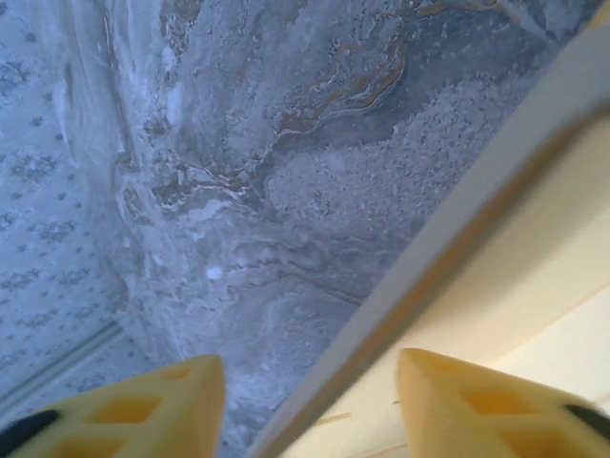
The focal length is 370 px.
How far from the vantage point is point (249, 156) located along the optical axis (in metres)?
0.236

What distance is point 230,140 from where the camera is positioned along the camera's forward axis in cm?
24.1

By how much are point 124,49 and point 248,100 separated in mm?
123

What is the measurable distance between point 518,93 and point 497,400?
0.107 metres

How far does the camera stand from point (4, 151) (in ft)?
1.313

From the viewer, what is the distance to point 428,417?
0.238 feet

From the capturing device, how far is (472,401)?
71mm

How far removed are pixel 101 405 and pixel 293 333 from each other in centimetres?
25.1

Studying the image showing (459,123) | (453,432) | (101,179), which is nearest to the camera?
(453,432)

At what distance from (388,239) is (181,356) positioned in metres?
0.468

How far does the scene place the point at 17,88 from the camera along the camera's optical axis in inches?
14.67

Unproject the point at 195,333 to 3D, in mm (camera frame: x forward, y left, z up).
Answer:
(466, 139, -131)

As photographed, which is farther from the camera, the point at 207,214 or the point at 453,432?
the point at 207,214

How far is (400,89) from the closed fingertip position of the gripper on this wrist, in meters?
0.119

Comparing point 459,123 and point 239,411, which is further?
point 239,411

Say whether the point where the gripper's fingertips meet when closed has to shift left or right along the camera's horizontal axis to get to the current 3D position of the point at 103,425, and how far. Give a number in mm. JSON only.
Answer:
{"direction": "left", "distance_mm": 34}

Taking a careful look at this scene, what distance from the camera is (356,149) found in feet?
0.602

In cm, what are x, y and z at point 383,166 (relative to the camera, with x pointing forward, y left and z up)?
(17.8, -3.7, 3.0)

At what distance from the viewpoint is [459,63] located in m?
0.136

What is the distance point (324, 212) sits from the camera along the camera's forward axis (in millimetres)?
219

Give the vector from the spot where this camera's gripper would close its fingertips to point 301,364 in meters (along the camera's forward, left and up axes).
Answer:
(0.236, 0.005, -0.085)

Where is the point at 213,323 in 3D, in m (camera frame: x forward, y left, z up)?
(0.413, 0.104, -0.105)

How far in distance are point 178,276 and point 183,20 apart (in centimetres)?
26.8

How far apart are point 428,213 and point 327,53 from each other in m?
0.087

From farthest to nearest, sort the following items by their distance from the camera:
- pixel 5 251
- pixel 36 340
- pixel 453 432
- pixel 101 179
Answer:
pixel 36 340
pixel 5 251
pixel 101 179
pixel 453 432

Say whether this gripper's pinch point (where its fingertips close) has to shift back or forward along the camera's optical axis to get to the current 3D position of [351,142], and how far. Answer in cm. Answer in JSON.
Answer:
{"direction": "forward", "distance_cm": 9.0}

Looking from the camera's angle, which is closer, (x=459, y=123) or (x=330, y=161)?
(x=459, y=123)
